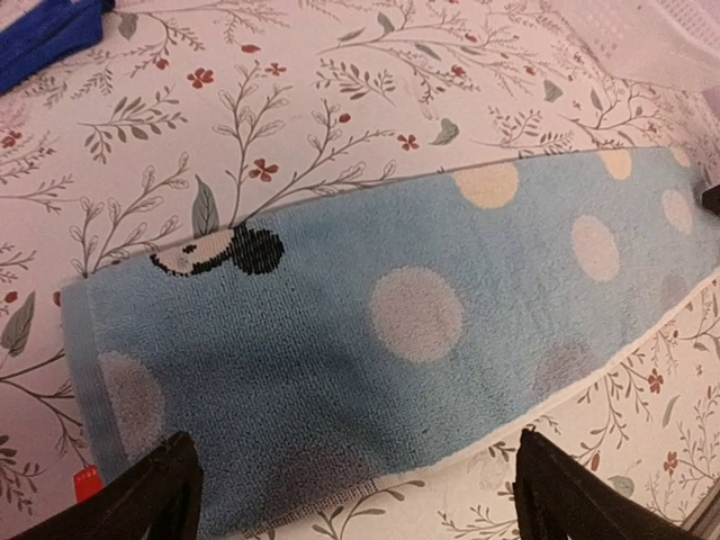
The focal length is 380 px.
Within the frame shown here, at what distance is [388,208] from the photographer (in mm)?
178

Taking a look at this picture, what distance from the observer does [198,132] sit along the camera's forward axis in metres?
0.184

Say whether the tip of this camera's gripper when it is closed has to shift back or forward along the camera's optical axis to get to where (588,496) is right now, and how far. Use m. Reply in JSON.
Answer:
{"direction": "back", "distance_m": 0.036}

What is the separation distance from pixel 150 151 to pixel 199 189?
0.039 m

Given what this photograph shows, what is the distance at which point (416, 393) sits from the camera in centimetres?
15.3

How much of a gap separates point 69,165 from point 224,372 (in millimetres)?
142

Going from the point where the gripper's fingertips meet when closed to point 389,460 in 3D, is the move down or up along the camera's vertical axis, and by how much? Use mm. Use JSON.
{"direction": "down", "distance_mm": 29}

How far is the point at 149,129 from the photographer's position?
0.179m

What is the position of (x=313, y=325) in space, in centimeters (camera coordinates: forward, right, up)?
(15.3, -1.7, -2.5)

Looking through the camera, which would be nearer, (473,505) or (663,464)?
(473,505)

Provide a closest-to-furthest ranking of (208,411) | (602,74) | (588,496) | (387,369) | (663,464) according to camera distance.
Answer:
1. (588,496)
2. (208,411)
3. (387,369)
4. (663,464)
5. (602,74)

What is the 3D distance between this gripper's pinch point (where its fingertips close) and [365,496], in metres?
0.069

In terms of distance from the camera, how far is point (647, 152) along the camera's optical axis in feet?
0.872

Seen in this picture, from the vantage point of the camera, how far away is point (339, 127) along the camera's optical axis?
0.667 feet

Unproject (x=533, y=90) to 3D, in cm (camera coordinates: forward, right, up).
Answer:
(25.9, 13.9, 13.6)

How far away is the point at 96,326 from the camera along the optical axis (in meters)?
0.140

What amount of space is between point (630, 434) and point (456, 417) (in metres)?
0.133

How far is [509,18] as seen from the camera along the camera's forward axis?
11.62 inches

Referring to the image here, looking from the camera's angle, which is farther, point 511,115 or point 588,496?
point 511,115

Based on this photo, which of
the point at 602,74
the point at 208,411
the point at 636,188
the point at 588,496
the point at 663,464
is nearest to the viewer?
the point at 588,496

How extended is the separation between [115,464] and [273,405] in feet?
0.242

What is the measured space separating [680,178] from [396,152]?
0.291 meters

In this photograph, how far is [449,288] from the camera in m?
0.175

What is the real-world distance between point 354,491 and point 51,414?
0.138 metres

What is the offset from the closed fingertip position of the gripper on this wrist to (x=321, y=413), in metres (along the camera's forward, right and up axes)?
(0.050, -0.014, -0.007)

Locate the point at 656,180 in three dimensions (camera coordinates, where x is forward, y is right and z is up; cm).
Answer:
(25.3, 25.5, 7.1)

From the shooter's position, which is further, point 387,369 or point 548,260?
point 548,260
